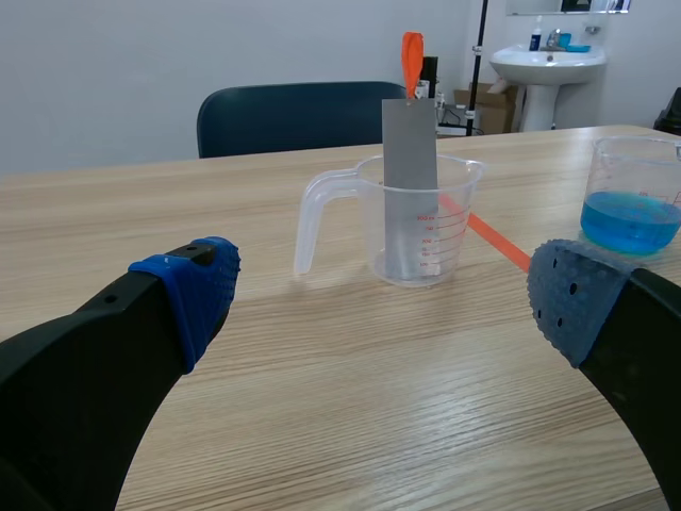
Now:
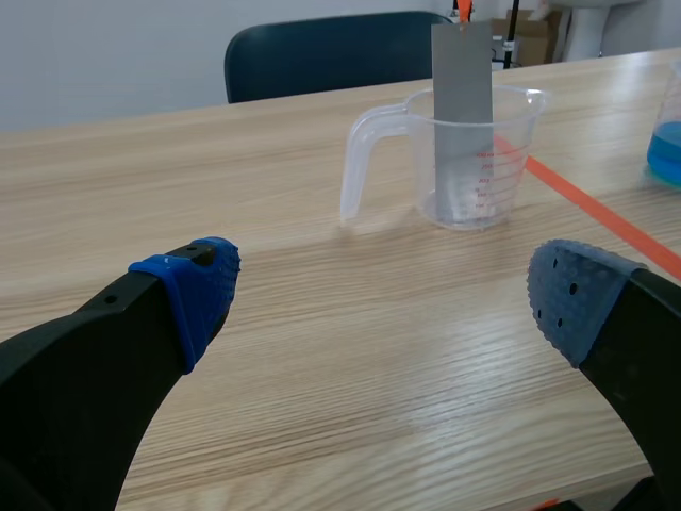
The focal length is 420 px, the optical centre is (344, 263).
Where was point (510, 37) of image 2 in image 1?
[471, 107]
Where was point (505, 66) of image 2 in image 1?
[468, 132]
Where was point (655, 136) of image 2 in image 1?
[586, 204]
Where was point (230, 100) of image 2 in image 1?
[201, 155]
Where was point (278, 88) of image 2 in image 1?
[248, 146]
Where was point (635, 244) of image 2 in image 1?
hidden
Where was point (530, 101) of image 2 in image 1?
[469, 170]
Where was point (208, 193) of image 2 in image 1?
[167, 244]
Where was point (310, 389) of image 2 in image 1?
[249, 444]
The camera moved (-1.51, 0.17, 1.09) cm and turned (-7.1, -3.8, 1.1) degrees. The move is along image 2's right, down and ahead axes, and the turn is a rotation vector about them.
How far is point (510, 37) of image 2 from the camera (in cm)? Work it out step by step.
In image 1: (471, 107)
Lens distortion: small
Corrected for the turn = (471, 107) rotated by (7.1, 3.8, -1.1) degrees = (507, 37)
Disparity in x = 507 − 510 = -3 px, too small to triangulate
Depth by eye ≈ 177.5 cm
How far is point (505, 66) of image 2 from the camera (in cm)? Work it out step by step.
In image 1: (468, 132)
Lens distortion: small
Corrected for the turn = (468, 132) rotated by (7.1, 3.8, -1.1) degrees = (503, 66)
Disparity in x = 503 − 505 = -2 px, too small to triangulate
Depth by eye ≈ 186.9 cm
